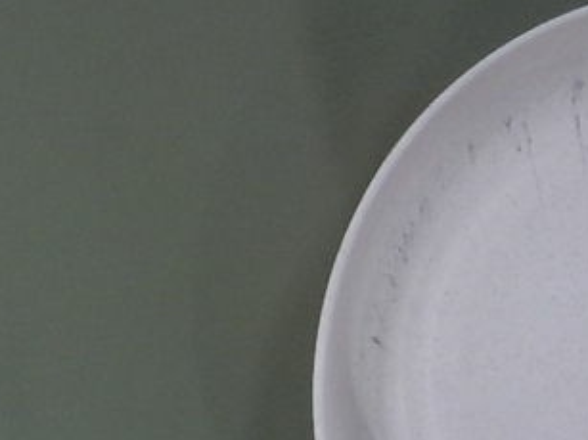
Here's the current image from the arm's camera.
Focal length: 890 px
Depth reading at the point at (77,324) in inches? Leave out the unit. 10.2
Depth reading at the point at (73,312) in inches? Leave out the unit. 10.2
Depth reading at the point at (205,251) in inches? Leave out the unit. 10.4
Depth reading at the point at (477,98) in inches? Leave out the unit. 10.0
